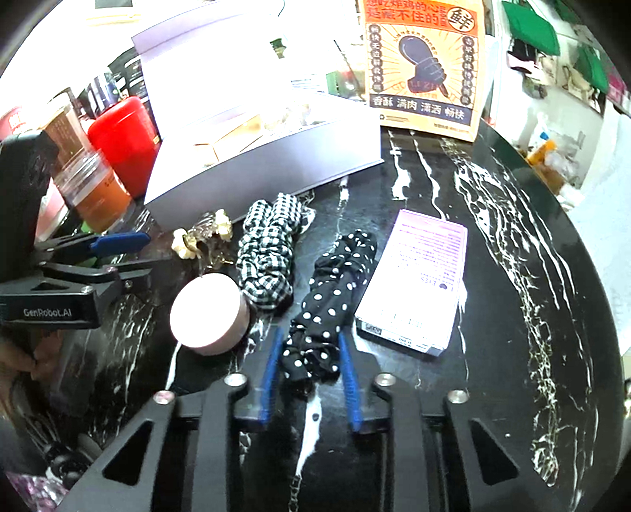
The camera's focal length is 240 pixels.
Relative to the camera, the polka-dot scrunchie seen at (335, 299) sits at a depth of 12 cm.
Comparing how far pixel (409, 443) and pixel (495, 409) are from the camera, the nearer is pixel (409, 443).
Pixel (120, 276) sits 10 cm from the camera.
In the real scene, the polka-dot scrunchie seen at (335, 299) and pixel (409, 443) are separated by 8 cm, point to point.
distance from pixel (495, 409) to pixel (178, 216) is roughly 26 cm
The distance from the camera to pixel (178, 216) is 18 cm.
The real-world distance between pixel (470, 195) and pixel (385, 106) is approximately 17 cm.
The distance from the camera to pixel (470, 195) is 18 cm.
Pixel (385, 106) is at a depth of 25 cm.
